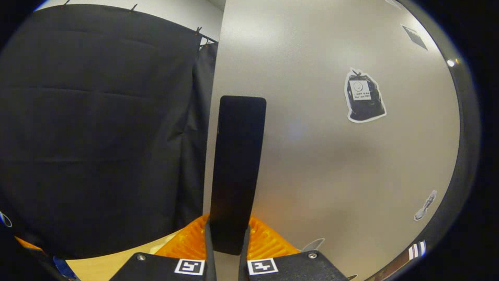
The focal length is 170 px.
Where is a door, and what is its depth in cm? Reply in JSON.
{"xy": [335, 167], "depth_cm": 13.4}
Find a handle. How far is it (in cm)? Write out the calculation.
Location: (237, 167)
Edges: (213, 173), (257, 177)
Size in the image = √((257 − 213)² + (177 − 173)²) = 44 px
True size ≈ 3.5 cm
Distance from the camera = focal length × true size ÷ size in the image = 170 × 3.5 ÷ 44 = 13.5 cm
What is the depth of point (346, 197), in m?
0.127
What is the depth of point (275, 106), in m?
0.155
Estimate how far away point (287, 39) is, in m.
0.147
